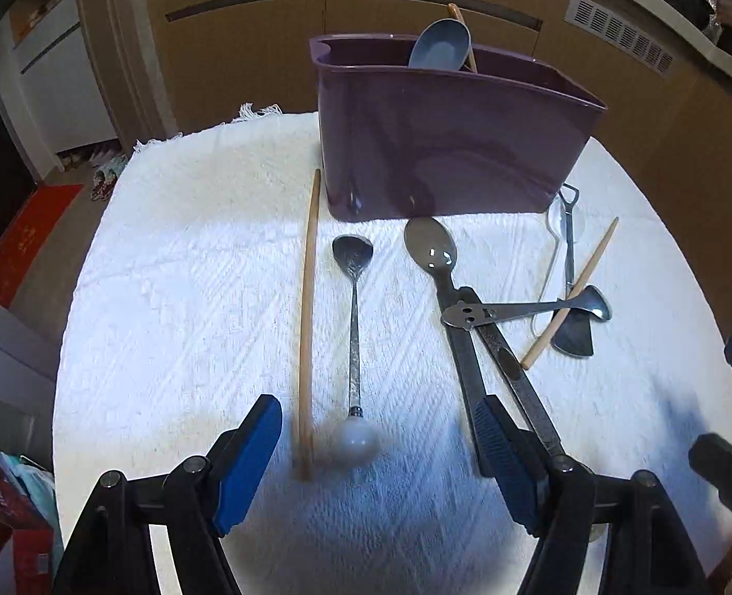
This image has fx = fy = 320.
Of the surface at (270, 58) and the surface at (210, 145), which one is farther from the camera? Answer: the surface at (270, 58)
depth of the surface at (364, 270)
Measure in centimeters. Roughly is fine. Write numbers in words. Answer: nineteen centimetres
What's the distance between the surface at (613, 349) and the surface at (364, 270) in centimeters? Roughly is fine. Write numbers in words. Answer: eighteen centimetres
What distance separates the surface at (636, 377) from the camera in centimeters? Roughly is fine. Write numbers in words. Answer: sixteen centimetres
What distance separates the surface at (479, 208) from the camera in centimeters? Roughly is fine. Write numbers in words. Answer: twenty-one centimetres
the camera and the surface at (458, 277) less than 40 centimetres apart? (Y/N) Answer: Y
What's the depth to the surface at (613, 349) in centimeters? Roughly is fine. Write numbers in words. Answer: seventeen centimetres
